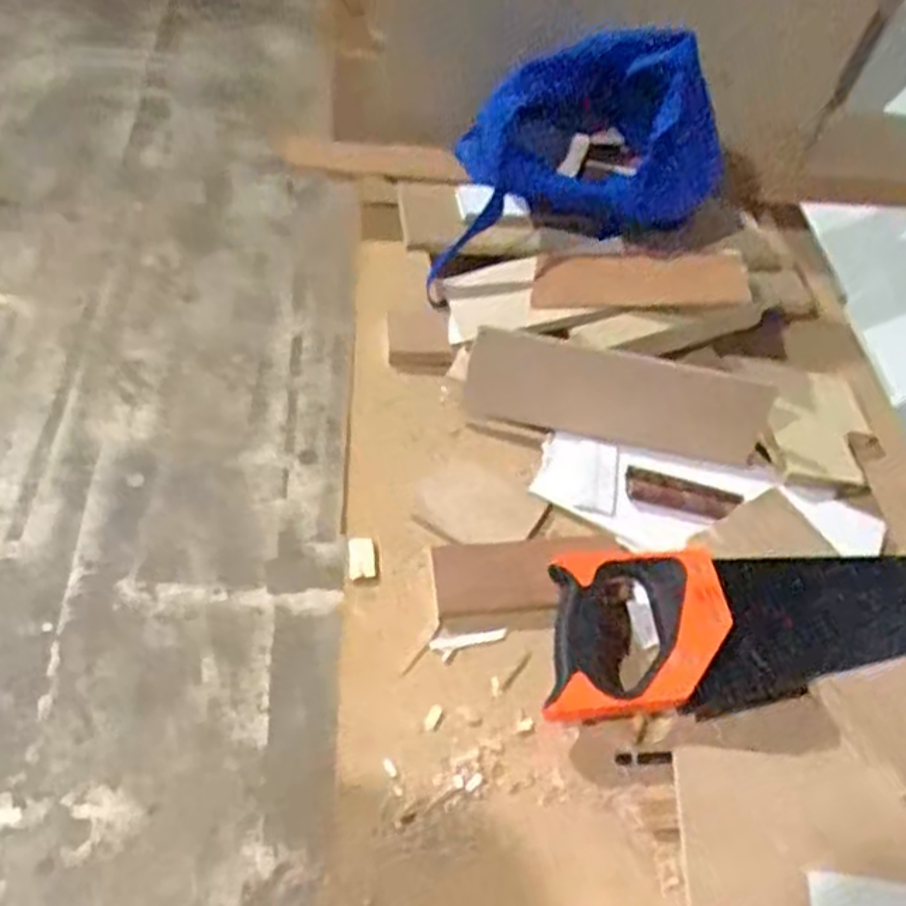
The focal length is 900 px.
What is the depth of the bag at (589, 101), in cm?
85.5
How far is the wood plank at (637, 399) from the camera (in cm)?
77.4
